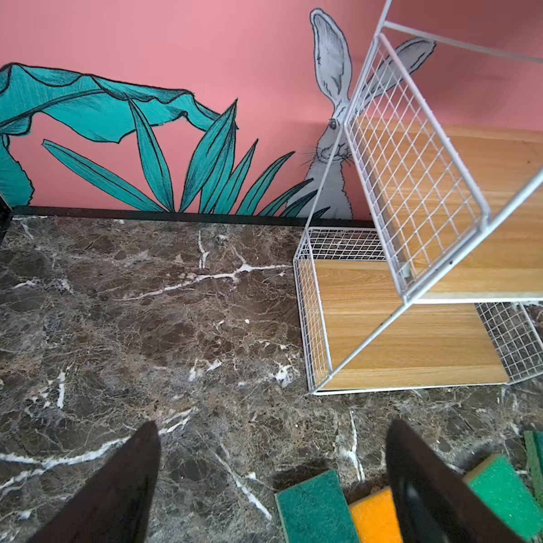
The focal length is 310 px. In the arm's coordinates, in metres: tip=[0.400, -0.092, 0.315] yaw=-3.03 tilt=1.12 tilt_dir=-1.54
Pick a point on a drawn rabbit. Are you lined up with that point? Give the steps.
Drawn rabbit: pixel (331, 46)
Spot straight below the gripper: (222, 488)
Offset right in the image ≈ 0.085 m
Offset up in the image ≈ 0.402 m
Image right, in the arm's axes = (cos(yaw), sin(yaw)) = (cos(-3.03), sin(-3.03)) = (-0.994, -0.111)
Image up, in the arm's axes = (-sin(yaw), cos(yaw)) = (0.111, -0.994)
Move = offset right × image right + offset up × image up = 0.085 × (-0.994, -0.111) + 0.402 × (0.111, -0.994) = (-0.040, -0.409) m
Goal = tip + move = (0.400, -0.092) + (-0.040, -0.409) = (0.360, -0.501) m
Length of the move = √((-0.040)² + (-0.409)²) = 0.411 m
Lined up (within 0.02 m)? 0.411 ≥ 0.02, so no
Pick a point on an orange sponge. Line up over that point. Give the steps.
Orange sponge: pixel (374, 513)
Spot straight below the gripper: (222, 488)
Offset right in the image ≈ 0.162 m
Offset up in the image ≈ -0.022 m
Image right, in the arm's axes = (cos(yaw), sin(yaw)) = (cos(-3.03), sin(-3.03)) = (-0.994, -0.111)
Image up, in the arm's axes = (-sin(yaw), cos(yaw)) = (0.111, -0.994)
Move = offset right × image right + offset up × image up = 0.162 × (-0.994, -0.111) + (-0.022) × (0.111, -0.994) = (-0.163, 0.004) m
Goal = tip + move = (0.400, -0.092) + (-0.163, 0.004) = (0.237, -0.088) m
Length of the move = √((-0.163)² + 0.004²) = 0.163 m
Lined up to begin with (within 0.02 m)? 0.163 ≥ 0.02, so no
